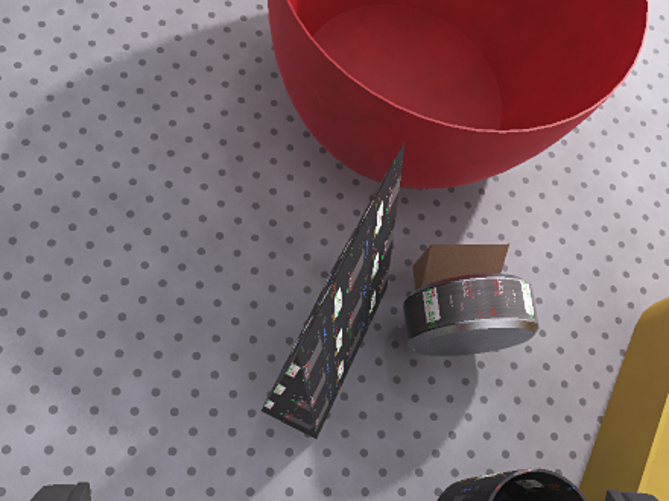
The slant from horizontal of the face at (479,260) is 53 deg.
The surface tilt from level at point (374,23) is 0 deg.
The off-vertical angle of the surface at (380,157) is 11 deg.
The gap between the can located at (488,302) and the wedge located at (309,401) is 0.02 m.
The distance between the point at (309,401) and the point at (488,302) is 0.13 m.
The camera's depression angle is 65 deg.
